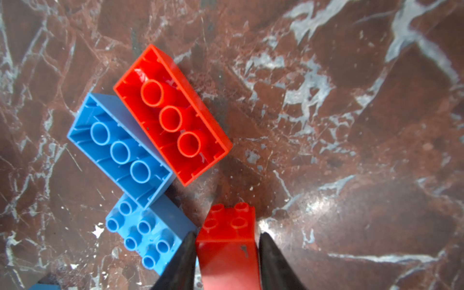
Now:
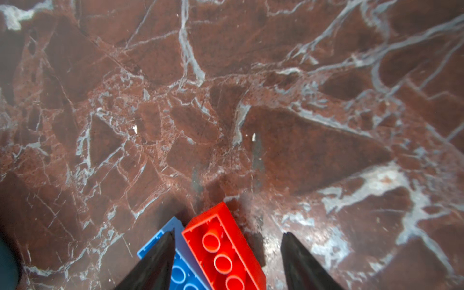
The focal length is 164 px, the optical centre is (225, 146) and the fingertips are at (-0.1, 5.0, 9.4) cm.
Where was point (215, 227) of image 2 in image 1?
[155, 69]
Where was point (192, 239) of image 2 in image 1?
[128, 94]
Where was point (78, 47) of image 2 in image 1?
out of view
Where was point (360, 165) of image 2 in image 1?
out of view
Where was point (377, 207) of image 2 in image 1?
[359, 16]
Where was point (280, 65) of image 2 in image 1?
out of view
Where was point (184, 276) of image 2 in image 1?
[128, 153]
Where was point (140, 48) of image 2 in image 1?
out of view
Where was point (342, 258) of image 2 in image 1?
[322, 101]
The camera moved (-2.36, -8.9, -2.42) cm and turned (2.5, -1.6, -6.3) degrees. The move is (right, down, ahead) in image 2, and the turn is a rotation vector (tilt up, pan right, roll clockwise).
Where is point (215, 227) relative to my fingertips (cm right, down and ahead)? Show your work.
In image 1: (155, 69)
Lens distortion: small
Corrected for the turn = (155, 69) rotated by (-2.5, 1.6, 6.3) degrees = (170, 72)
Disparity in y = 72 - 227 = -155 px
Pixels from centre = 72 - 146 = -74 px
Depth = (focal length · move down - pixels from centre · move ahead) / disparity = (164 · (-8.9) - (-74) · (-2.42)) / (-155) = (-1459.6 - 179.08) / (-155) = -1638.68 / (-155) = 10.6 cm
Right of the camera ≈ -0.7 cm
Down from the camera ≈ 4.9 cm
From the fingertips = (right, down, depth) - fingertips = (-0.7, 4.9, 10.6) - (-0.1, 5.0, 9.4) = (-0.6, -0.1, 1.2) cm
Between the fingers? maybe
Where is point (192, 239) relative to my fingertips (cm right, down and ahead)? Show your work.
In image 1: (128, 94)
Lens distortion: small
Corrected for the turn = (128, 94) rotated by (-2.5, 1.6, 6.3) degrees = (141, 93)
Disparity in y = 93 - 239 = -146 px
Pixels from centre = 93 - 146 = -53 px
Depth = (focal length · move down - pixels from centre · move ahead) / disparity = (164 · (-8.9) - (-53) · (-2.42)) / (-146) = (-1459.6 - 128.26) / (-146) = -1587.86 / (-146) = 10.9 cm
Right of the camera ≈ -2.2 cm
Down from the camera ≈ 5.8 cm
From the fingertips = (right, down, depth) - fingertips = (-2.2, 5.8, 10.9) - (-0.1, 5.0, 9.4) = (-2.1, 0.8, 1.5) cm
Between the fingers? maybe
